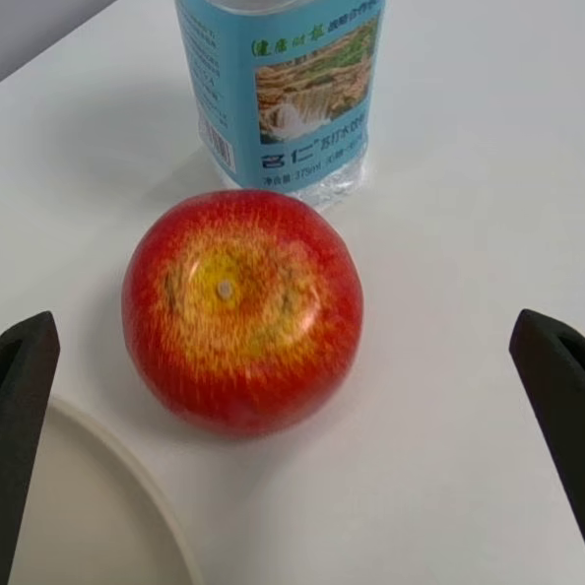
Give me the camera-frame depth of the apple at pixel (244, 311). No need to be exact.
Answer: 17 centimetres.
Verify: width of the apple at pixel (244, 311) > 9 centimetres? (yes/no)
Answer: No.
